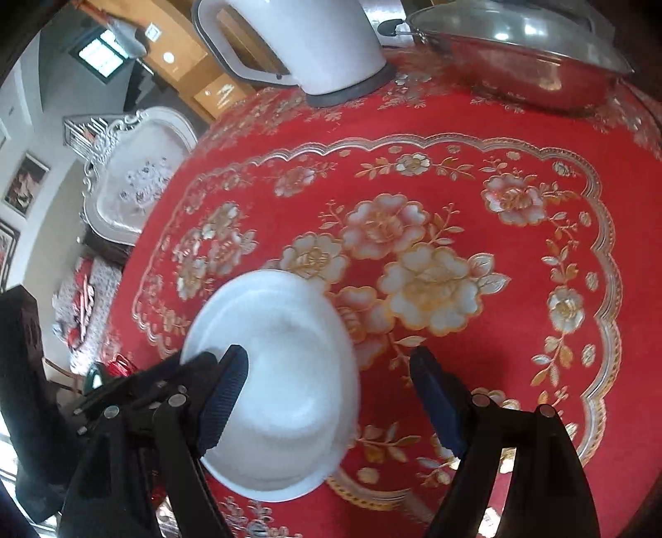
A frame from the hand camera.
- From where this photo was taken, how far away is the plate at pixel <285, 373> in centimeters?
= 15.0
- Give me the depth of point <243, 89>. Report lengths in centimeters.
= 77.7
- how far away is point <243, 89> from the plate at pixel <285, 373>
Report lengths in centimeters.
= 108.8
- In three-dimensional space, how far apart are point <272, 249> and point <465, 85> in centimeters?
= 27.5
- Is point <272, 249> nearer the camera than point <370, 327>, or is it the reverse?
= point <370, 327>
